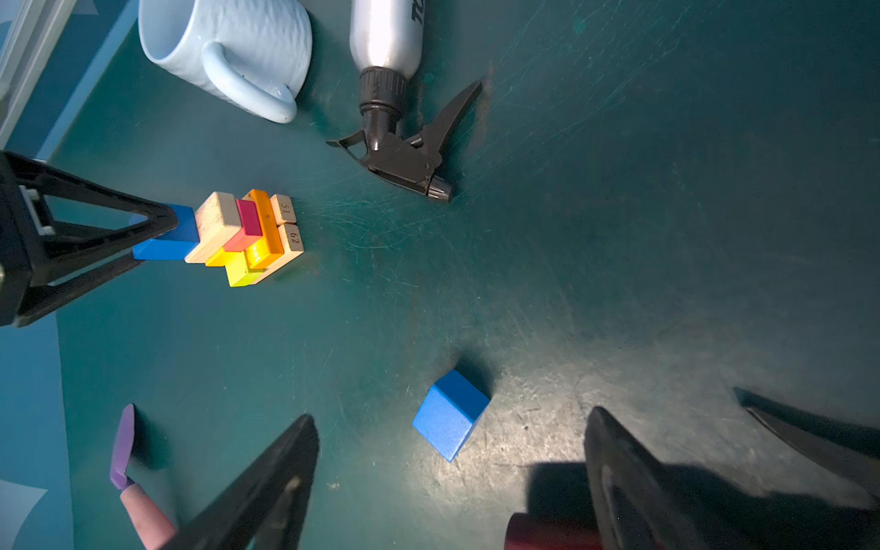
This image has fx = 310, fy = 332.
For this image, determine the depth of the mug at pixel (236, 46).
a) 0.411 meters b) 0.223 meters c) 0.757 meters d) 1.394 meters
b
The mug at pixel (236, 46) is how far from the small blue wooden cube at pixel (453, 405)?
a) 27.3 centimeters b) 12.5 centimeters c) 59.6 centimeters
a
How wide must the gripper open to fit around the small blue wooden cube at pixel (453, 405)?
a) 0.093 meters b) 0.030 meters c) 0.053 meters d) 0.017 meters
b
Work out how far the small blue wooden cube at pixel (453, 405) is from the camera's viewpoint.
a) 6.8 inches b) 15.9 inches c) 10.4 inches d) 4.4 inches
a
